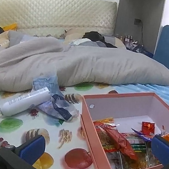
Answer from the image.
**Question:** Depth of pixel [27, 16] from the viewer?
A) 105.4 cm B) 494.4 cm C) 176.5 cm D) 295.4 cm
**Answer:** C

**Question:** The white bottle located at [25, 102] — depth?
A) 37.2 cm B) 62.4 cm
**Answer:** B

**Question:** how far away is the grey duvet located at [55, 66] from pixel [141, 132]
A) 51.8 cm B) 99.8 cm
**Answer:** A

